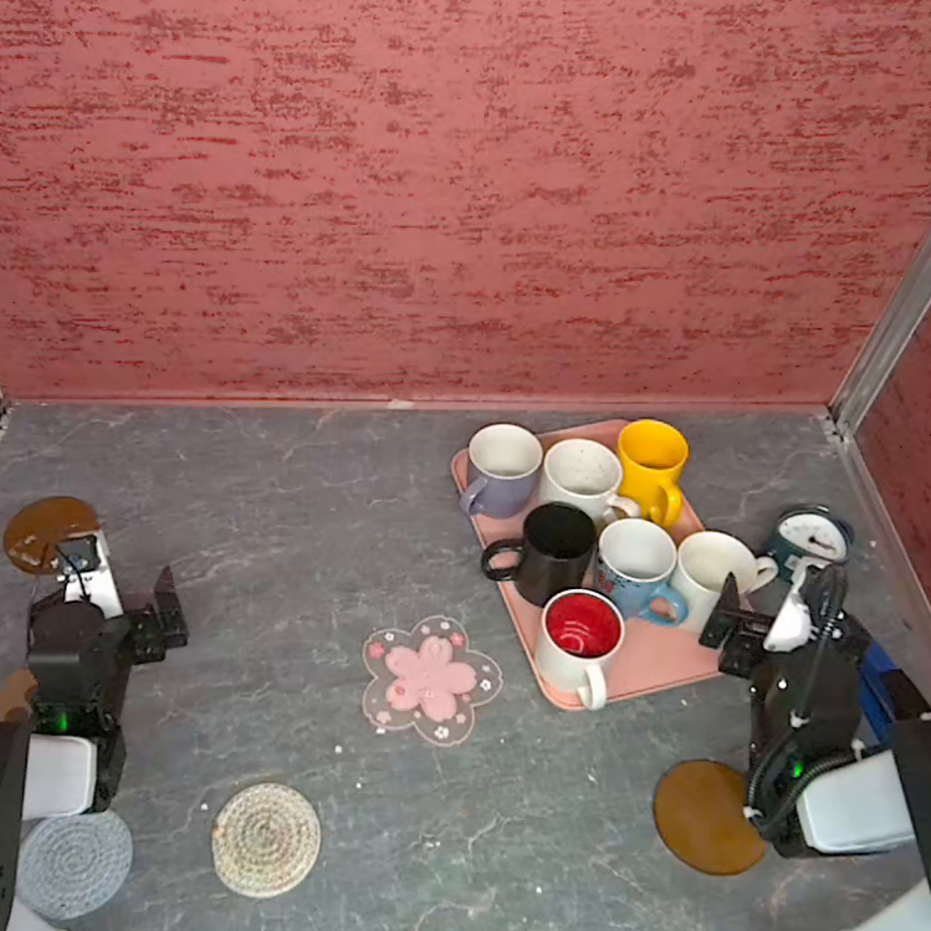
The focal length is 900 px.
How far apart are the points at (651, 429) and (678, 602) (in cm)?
23.7
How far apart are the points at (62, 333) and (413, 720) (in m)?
0.68
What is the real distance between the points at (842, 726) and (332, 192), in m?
0.73
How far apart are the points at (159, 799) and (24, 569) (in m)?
0.34
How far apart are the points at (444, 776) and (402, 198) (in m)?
0.63
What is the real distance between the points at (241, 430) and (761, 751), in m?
0.75
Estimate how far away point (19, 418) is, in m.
1.24
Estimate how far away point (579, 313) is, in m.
1.14
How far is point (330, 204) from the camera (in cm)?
102.1
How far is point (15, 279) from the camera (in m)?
1.12
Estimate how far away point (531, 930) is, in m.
0.82
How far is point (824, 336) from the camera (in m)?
1.18
